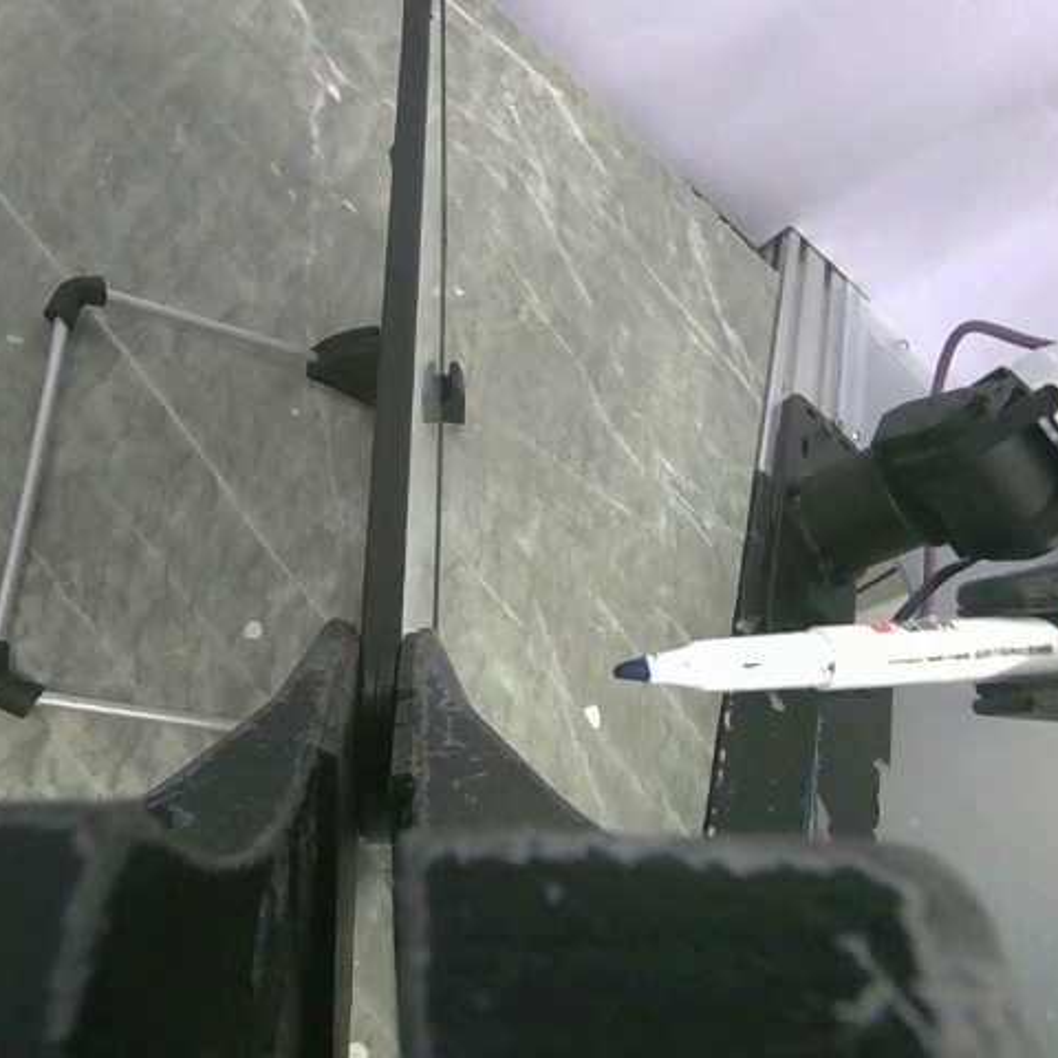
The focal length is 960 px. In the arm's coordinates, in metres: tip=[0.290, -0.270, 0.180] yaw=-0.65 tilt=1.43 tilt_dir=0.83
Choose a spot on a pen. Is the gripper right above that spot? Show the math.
Pen: pixel (977, 649)
Spot straight below the gripper: (85, 839)
Gap right in the image ≈ 0.079 m
Gap up in the image ≈ 0.001 m
Image right, in the arm's axes = (cos(yaw), sin(yaw)) = (cos(-0.65), sin(-0.65)) = (0.796, -0.605)
Image up, in the arm's axes = (-sin(yaw), cos(yaw)) = (0.605, 0.796)
Move = gap right × image right + gap up × image up = 0.079 × (0.796, -0.605) + 0.001 × (0.605, 0.796) = (0.063, -0.047) m
Goal = tip + move = (0.290, -0.270) + (0.063, -0.047) = (0.353, -0.317) m
Length of the move = √(0.063² + (-0.047)²) = 0.079 m
Lined up (within 0.02 m)? 0.079 ≥ 0.02, so no
